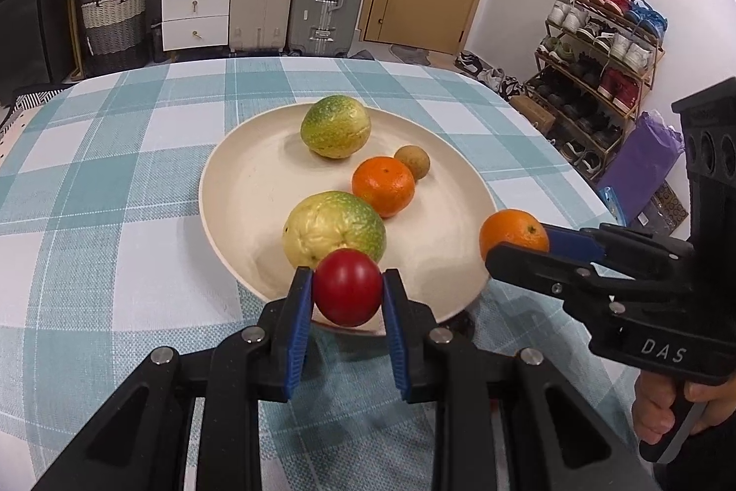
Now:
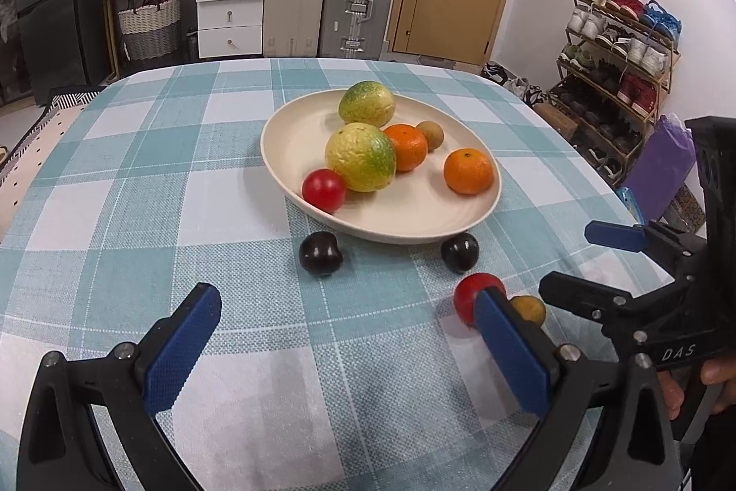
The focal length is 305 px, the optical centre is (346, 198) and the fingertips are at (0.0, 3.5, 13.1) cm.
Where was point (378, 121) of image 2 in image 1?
[349, 147]
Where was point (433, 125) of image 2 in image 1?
[417, 151]
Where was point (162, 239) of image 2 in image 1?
[96, 320]
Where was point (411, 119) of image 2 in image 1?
[389, 139]
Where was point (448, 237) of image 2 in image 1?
[442, 322]
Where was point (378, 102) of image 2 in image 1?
[349, 125]
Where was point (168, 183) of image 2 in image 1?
[99, 239]
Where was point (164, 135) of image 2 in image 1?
[98, 169]
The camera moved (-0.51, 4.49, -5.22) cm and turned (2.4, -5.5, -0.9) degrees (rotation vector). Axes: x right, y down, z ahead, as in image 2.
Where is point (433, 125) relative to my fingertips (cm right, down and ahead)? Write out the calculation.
In image 1: (417, 151)
Lens distortion: too large to triangulate
Depth by eye: about 28.9 cm
Right of the camera: about 8.6 cm
Down from the camera: about -7.2 cm
From the fingertips = (right, down, depth) - fingertips = (8.6, -7.2, 28.9) - (0.0, 3.5, 13.1) = (8.6, -10.7, 15.8) cm
Between the fingers? no
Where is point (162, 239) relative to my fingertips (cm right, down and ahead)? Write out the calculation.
In image 1: (96, 320)
Lens distortion: too large to triangulate
Depth by eye: about 18.2 cm
Right of the camera: about -12.8 cm
Down from the camera: about 2.8 cm
From the fingertips = (right, down, depth) - fingertips = (-12.8, 2.8, 18.2) - (0.0, 3.5, 13.1) = (-12.8, -0.7, 5.1) cm
Between the fingers? no
